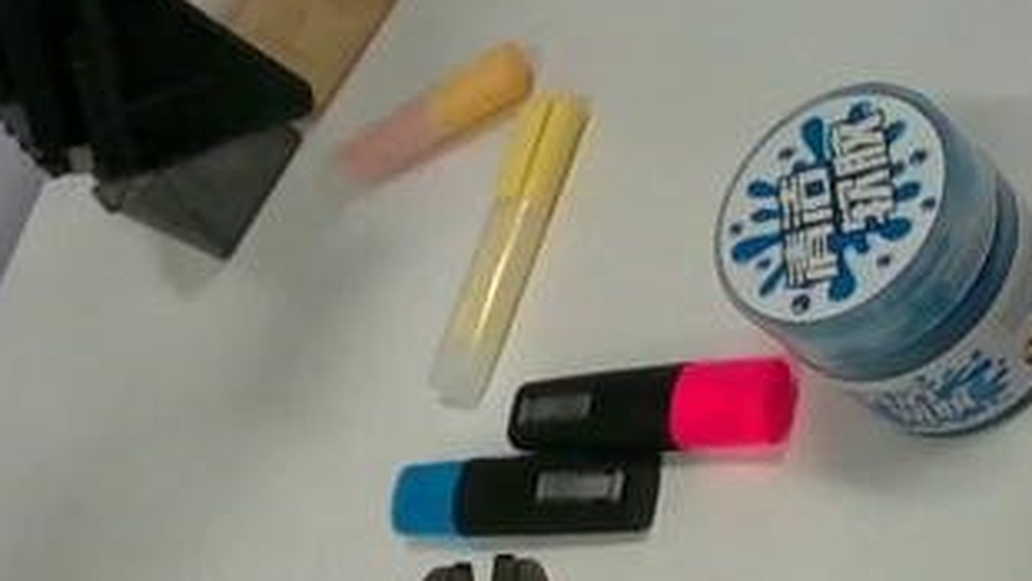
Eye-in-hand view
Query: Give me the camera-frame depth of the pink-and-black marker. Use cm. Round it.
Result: 37 cm
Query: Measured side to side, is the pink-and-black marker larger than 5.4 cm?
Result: no
